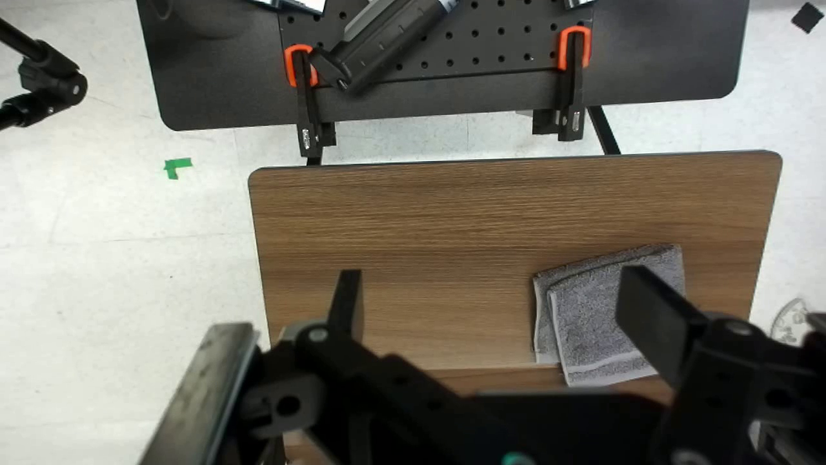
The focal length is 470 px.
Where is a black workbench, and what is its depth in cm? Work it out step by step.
Location: (219, 84)
Opposite edges: (153, 81), (736, 81)
Size in pixels = 736 - 153 = 583 px
Real size ≈ 58.2 cm
Depth = focal length * real size / size in pixels = 470 * 58.2 / 583 = 46.9 cm
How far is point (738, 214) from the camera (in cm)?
59.2
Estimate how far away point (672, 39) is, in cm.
46.4
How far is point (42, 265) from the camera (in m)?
1.273
